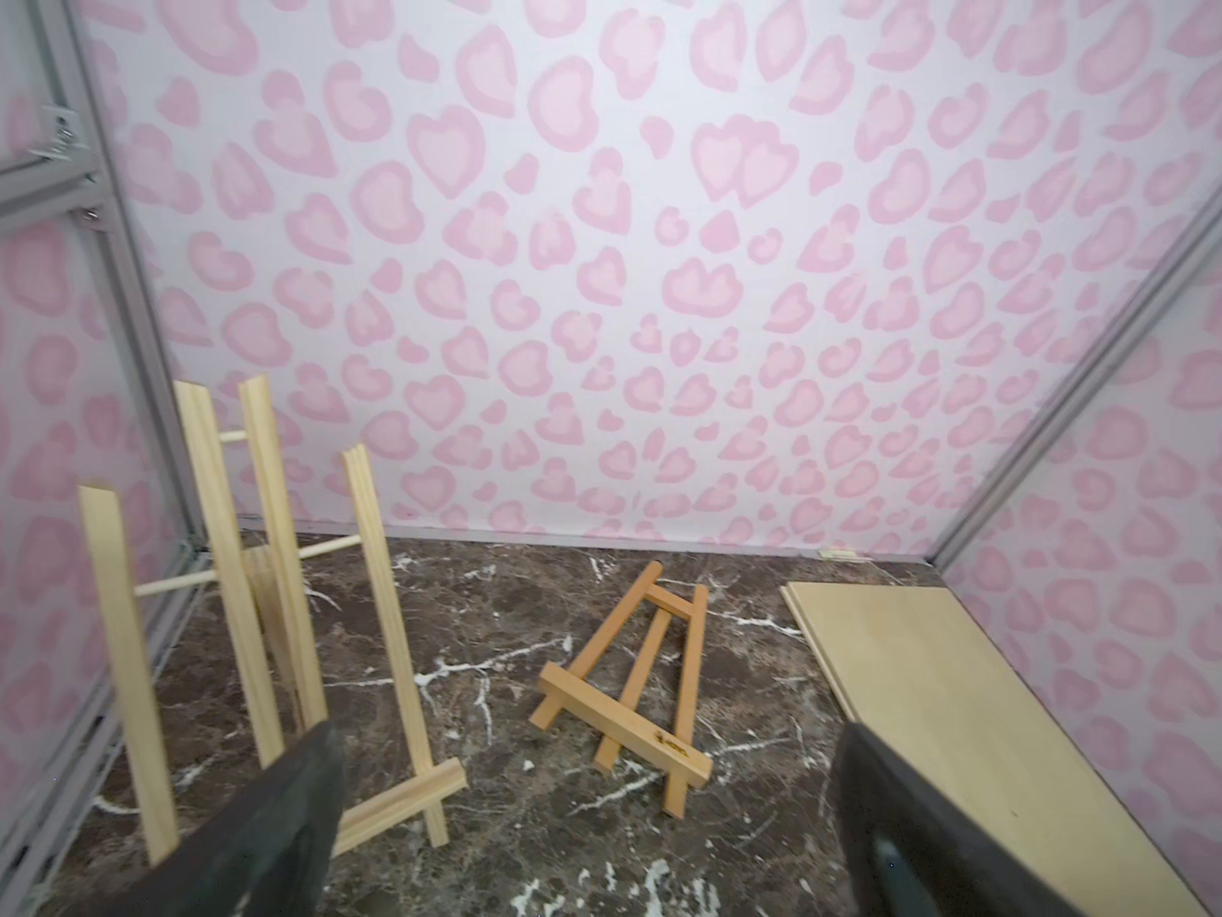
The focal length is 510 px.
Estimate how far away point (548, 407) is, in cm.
67.2
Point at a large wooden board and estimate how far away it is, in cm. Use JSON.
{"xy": [921, 676], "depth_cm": 69.3}
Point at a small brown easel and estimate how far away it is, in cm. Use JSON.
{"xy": [611, 714], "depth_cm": 53.1}
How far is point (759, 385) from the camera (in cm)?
70.0
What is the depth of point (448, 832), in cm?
46.2
